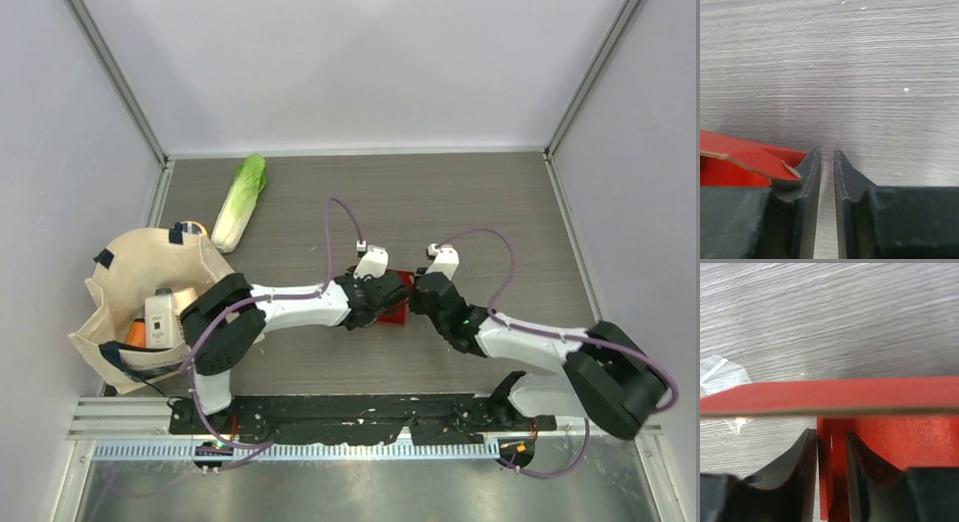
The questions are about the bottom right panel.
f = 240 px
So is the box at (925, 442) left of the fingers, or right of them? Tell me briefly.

To center on the box at (925, 442), the arm must translate right.

